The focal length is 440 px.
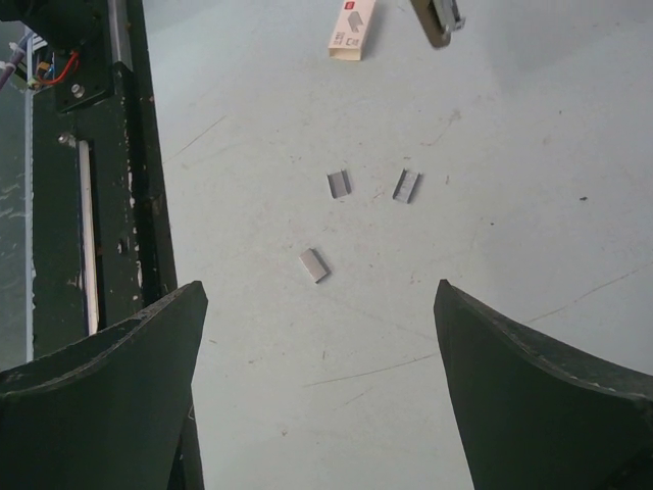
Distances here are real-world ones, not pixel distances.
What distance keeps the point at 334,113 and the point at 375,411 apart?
246 mm

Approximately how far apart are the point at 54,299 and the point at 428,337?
1.120 ft

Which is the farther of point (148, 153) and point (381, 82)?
point (148, 153)

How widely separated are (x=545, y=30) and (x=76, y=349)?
0.401m

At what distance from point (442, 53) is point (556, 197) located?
0.512 ft

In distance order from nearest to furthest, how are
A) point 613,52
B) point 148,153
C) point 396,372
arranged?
point 396,372
point 613,52
point 148,153

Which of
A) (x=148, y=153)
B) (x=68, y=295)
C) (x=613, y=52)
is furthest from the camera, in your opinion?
(x=148, y=153)

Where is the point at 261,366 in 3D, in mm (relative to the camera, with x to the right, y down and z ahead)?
(-50, 95, 341)

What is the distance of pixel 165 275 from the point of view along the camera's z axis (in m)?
0.399

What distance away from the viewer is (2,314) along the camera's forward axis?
0.422 m

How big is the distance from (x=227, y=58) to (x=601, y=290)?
1.263 ft

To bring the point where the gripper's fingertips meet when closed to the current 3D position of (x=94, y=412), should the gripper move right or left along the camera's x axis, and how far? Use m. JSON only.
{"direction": "left", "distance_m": 0.038}

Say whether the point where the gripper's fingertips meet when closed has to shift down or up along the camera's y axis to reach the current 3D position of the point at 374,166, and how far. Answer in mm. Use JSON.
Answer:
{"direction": "up", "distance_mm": 81}

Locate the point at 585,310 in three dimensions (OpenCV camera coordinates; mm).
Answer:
(172, 44, 291)

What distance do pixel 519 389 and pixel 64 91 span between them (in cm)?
54.6

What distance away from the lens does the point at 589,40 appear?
0.342 metres

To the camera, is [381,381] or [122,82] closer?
[381,381]

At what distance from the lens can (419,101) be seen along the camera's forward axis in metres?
0.367

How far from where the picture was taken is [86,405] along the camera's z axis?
7.4 centimetres

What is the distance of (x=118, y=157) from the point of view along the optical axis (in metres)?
0.438

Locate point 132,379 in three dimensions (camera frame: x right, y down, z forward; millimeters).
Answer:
(-40, 28, 91)

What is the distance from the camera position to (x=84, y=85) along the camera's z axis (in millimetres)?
471

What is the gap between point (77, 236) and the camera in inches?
16.60

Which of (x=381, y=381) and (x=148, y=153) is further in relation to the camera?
(x=148, y=153)

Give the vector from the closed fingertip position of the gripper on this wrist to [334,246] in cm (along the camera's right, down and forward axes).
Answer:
(0.9, -1.6, 20.3)

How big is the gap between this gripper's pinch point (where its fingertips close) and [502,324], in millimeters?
63

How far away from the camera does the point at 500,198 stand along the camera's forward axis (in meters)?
0.327
